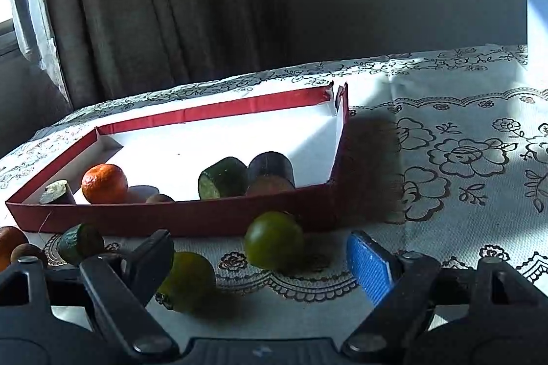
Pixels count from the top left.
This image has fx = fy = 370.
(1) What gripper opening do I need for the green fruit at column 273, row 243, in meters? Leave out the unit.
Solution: 0.034
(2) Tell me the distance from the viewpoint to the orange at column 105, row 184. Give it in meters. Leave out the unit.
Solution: 0.307
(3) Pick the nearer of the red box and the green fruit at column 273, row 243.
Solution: green fruit
